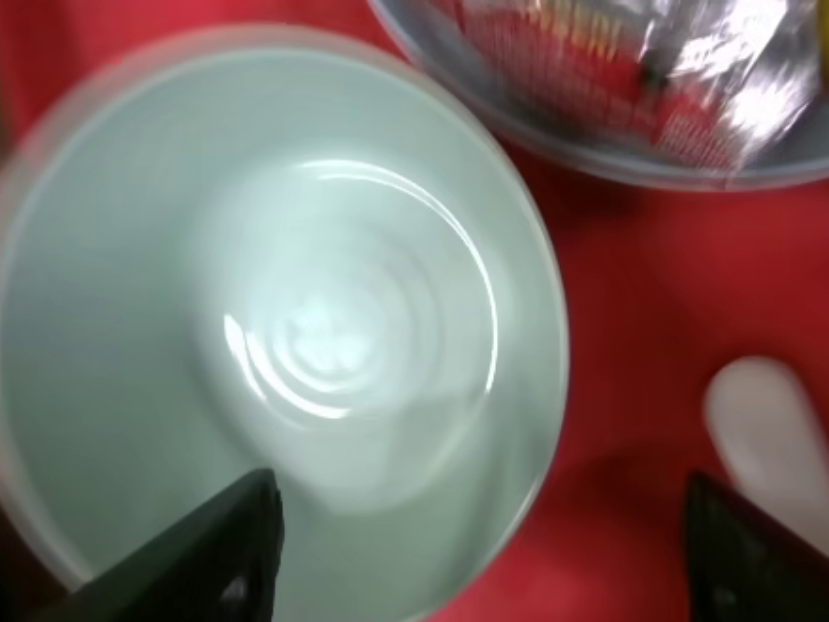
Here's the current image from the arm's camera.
**What's the approach-axis offset to the mint bowl at x=277, y=321 from the fingertips?
[A] 3.3 centimetres [B] 7.2 centimetres**
B

**What's the approach-axis offset to the white spoon at x=786, y=453 from the fingertips?
[A] 4.0 centimetres [B] 2.6 centimetres**
A

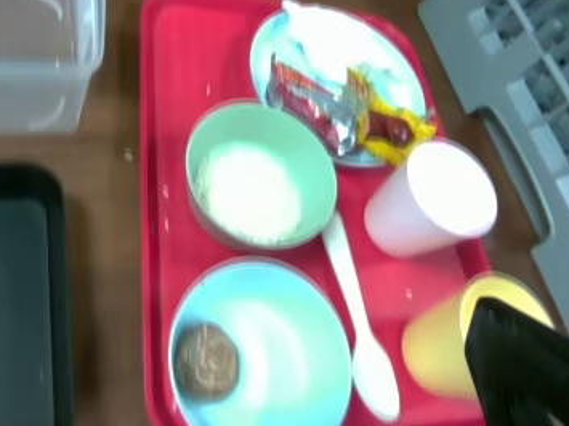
**What's the approach-axis offset to the blue bowl at x=292, y=329 from the fingertips?
[A] 20.2 centimetres [B] 12.8 centimetres [C] 32.0 centimetres [D] 50.7 centimetres**
A

